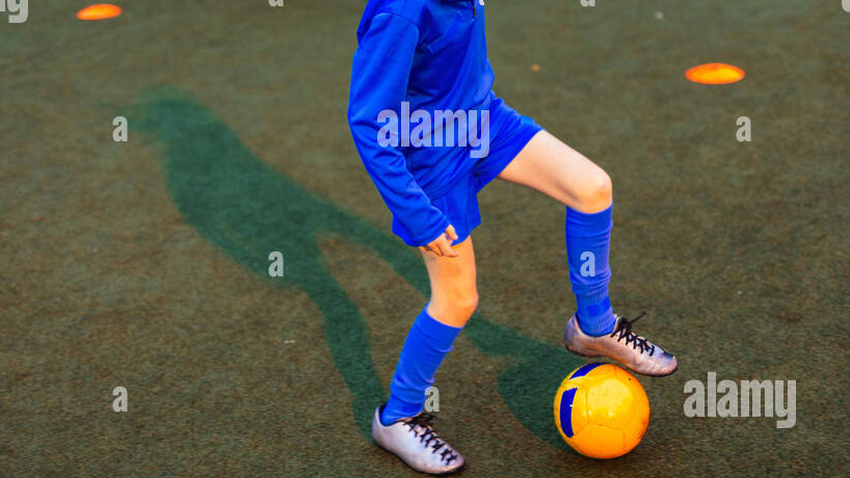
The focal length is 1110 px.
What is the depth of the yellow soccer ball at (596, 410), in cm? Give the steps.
Edge pixels: (553, 410), (650, 410)
Physical size across the view ≈ 29.5 cm
Size in the image = 650 - 553 = 97 px
Depth = focal length × physical size / size in the image = 1110 × 29.5 / 97 = 337.6 cm
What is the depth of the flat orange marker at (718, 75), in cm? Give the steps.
Edge pixels: (684, 73), (745, 73)
Physical size across the view ≈ 34.8 cm
Size in the image = 745 - 684 = 61 px
Depth = focal length × physical size / size in the image = 1110 × 34.8 / 61 = 633.2 cm
